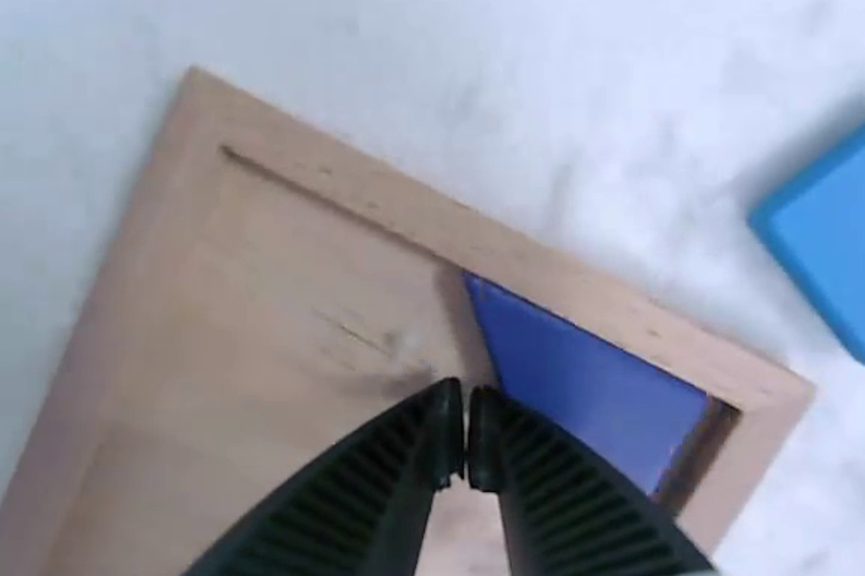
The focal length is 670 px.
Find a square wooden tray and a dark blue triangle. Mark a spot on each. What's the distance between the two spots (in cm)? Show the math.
Square wooden tray: pixel (283, 256), depth ≈ 11.9 cm
Dark blue triangle: pixel (585, 382), depth ≈ 12.1 cm
Offset across the image ≈ 5.8 cm
Depth offset = 12.1 − 11.9 = 0.2 cm
Straight-line distance = √(offset across the image² + depth offset²) = √(5.8² + 0.2²) = 5.8 cm
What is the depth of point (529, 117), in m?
0.116
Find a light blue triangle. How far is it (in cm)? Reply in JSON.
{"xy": [849, 234], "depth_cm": 11.2}
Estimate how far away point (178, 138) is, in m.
0.115
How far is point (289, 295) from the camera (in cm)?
12.0
